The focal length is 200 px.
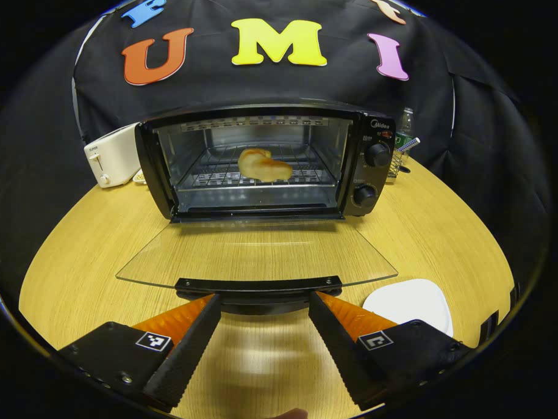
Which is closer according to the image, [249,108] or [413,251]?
[249,108]

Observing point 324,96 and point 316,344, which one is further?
point 324,96

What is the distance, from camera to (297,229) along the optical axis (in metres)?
0.29

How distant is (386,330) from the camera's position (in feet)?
0.22

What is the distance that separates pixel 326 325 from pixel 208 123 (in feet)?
0.77

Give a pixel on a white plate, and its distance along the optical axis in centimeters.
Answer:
[409, 300], 17.0 centimeters

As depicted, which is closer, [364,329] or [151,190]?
[364,329]

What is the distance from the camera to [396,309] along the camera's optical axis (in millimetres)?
164

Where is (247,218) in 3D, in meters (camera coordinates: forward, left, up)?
(0.279, 0.045, -0.016)

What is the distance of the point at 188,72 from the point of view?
0.47m

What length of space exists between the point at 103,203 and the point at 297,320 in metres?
0.50

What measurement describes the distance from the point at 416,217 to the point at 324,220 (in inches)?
7.65

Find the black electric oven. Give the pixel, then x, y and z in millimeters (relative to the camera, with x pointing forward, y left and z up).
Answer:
(367,166), at (223, -112, 61)

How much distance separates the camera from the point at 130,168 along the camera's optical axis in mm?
412

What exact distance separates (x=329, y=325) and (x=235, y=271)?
15.3 centimetres

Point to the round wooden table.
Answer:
(80, 245)

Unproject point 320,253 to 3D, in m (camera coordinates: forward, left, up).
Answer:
(0.249, -0.056, -0.065)

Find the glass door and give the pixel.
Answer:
[257, 254]

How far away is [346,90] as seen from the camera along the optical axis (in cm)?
56.4

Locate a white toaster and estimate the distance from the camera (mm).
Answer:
(114, 159), 346 mm

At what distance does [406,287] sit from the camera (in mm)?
185

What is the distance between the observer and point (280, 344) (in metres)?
0.15
